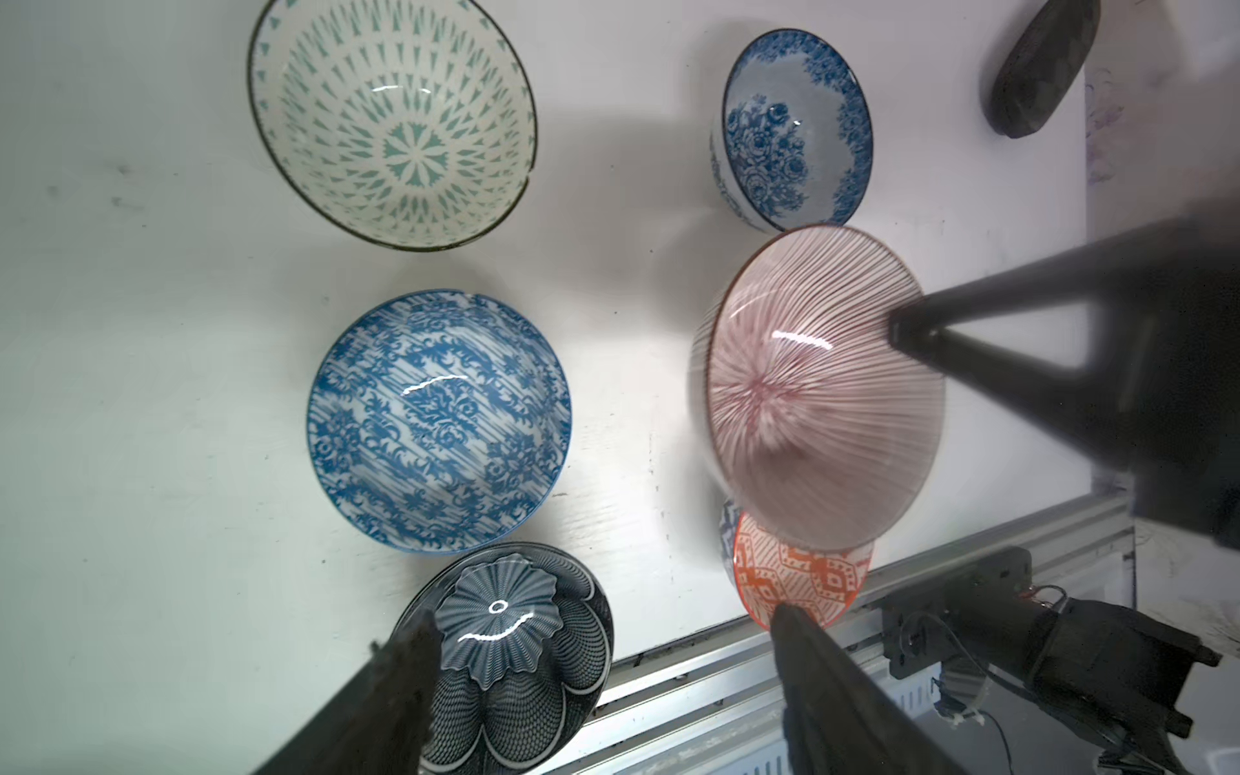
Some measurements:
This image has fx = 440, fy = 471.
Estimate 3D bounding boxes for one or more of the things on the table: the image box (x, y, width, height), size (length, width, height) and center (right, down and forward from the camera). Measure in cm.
blue floral bowl: [307, 290, 264, 263]; [11.6, 11.5, 5.3]; [-9.1, 1.4, 23.4] cm

